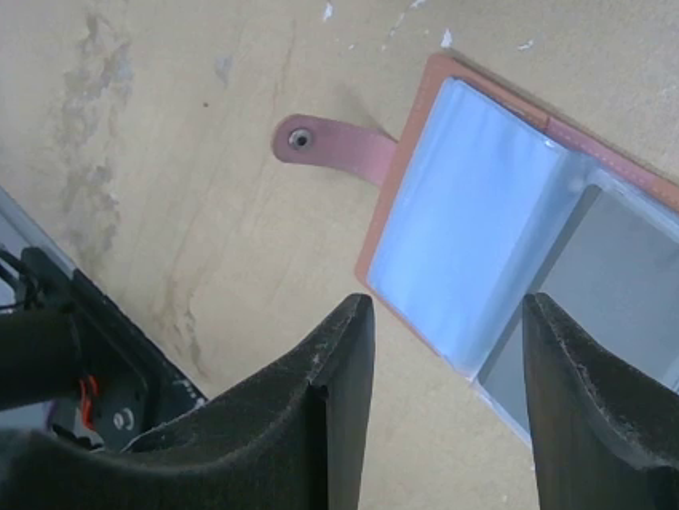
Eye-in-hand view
Operator: How far apart are the spot at (583, 239) and the spot at (136, 195) in real space, point to point in m? Leave out the unit.
Robot: 0.317
Operator: At what distance from the camera does the spot at (583, 239) appear in m? Leave out the unit.
Robot: 0.216
Operator: Please tell me the depth of the spot at (221, 227) as seen from the camera. In m, please. Leave out the unit.
Robot: 0.389
Operator: How much distance separates the camera from the spot at (352, 366) in m? Leave out the unit.
Robot: 0.114
Operator: What's the range from the camera to the spot at (136, 195) in m? Leave out the unit.
Robot: 0.457
